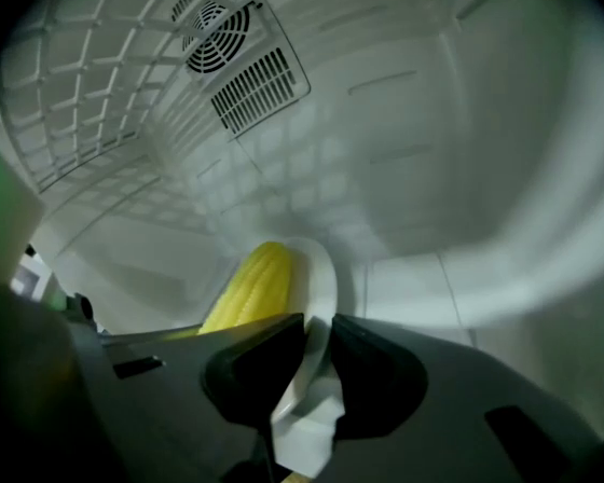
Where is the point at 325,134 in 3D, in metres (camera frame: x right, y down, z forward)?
(0.018, -0.089, 0.119)

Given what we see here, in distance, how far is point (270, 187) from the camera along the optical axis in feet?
0.535

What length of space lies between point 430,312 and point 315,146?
6.55 inches

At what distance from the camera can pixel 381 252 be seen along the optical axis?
140 mm

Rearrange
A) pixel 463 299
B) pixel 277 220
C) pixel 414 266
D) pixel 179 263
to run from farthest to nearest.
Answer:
pixel 179 263 > pixel 277 220 > pixel 414 266 > pixel 463 299

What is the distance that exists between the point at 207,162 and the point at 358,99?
18.2cm

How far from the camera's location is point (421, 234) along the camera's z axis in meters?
0.117

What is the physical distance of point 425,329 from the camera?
0.097 meters

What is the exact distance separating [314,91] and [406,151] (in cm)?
8.9

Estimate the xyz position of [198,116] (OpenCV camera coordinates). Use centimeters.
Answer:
(-13.0, -15.2, 15.6)

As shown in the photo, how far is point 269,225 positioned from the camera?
18.4 cm

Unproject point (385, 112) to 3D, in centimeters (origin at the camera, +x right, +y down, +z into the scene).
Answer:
(6.0, -9.6, 9.2)

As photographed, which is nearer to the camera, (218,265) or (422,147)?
(422,147)

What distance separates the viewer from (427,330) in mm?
97

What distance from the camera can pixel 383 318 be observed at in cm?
12.1

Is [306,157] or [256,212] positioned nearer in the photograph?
[306,157]

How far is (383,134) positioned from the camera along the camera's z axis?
0.100 meters

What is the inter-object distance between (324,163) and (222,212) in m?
0.148

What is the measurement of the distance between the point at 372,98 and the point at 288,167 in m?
0.092

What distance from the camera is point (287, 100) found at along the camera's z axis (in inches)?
4.60

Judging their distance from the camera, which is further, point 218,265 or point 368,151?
point 218,265

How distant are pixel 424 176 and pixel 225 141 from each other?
0.649ft

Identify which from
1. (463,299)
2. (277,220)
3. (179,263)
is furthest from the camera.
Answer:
(179,263)
